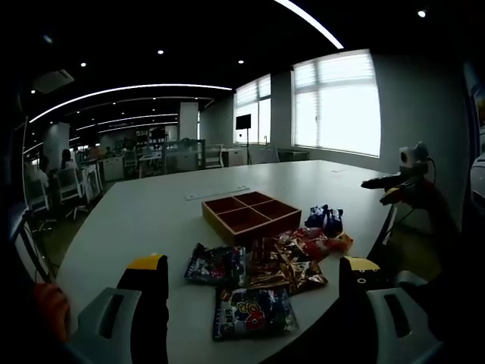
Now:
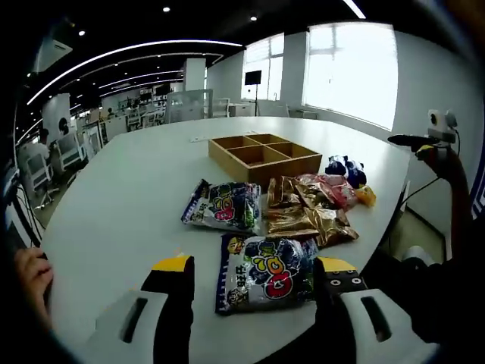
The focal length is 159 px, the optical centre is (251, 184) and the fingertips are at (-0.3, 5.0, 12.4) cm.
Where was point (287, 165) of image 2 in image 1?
[268, 226]
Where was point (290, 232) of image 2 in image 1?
[267, 284]
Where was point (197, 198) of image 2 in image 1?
[195, 258]
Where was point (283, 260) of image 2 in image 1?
[260, 304]
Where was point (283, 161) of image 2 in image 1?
[263, 224]
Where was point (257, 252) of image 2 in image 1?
[240, 300]
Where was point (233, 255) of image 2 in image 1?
[223, 302]
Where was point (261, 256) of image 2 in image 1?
[243, 302]
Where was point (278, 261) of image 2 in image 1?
[256, 305]
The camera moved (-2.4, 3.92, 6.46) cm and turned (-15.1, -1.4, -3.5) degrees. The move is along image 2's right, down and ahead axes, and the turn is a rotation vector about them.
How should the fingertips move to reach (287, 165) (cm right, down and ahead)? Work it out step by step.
Same point in image 1: (268, 226)
Lens distortion: too large to triangulate
Depth ~ 29.0 cm
Right of the camera ~ 6.8 cm
Down from the camera ~ -3.5 cm
From the fingertips = (right, down, depth) - fingertips = (6.8, -3.5, 29.0) - (-0.3, 5.0, 12.4) = (7.1, -8.5, 16.6) cm
Would closing now pinch that exact spot? no
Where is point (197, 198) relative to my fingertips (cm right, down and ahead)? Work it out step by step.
Same point in image 1: (195, 258)
Lens distortion: too large to triangulate
Depth ~ 22.6 cm
Right of the camera ~ -8.0 cm
Down from the camera ~ 2.0 cm
From the fingertips = (right, down, depth) - fingertips = (-8.0, 2.0, 22.6) - (-0.3, 5.0, 12.4) = (-7.7, -3.0, 10.2) cm
Would closing now pinch that exact spot? no
